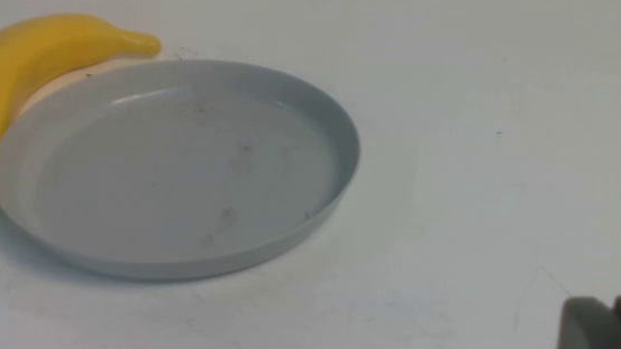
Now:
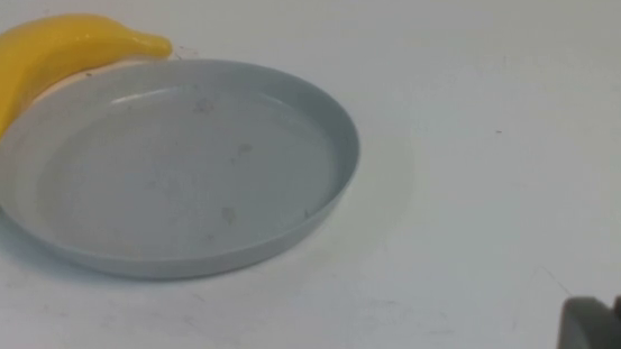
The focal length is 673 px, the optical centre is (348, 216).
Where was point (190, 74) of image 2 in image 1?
[190, 75]
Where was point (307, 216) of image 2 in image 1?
[307, 217]
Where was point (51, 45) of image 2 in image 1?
[50, 45]
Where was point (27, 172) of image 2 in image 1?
[26, 172]
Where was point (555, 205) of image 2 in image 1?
[555, 207]
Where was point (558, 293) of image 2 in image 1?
[558, 293]
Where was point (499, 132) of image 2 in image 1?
[499, 134]
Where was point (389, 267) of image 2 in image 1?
[389, 269]
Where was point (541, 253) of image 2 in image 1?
[542, 255]
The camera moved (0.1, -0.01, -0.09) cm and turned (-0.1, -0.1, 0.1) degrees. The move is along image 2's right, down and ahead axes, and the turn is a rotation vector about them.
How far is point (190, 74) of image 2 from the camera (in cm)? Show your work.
In image 1: (190, 75)
Lens distortion: small
Without the rotation = (190, 75) rotated by (0.1, 0.1, -0.1) degrees = (191, 74)
Parallax in x = 191 - 190 = 1 px, too small to triangulate
Estimated depth ≈ 42.4 cm
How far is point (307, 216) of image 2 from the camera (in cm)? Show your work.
In image 1: (307, 217)
Lens distortion: small
Without the rotation = (307, 217) rotated by (0.1, 0.1, -0.1) degrees = (308, 216)
Parallax in x = 308 - 307 = 1 px, too small to triangulate
Estimated depth ≈ 33.9 cm
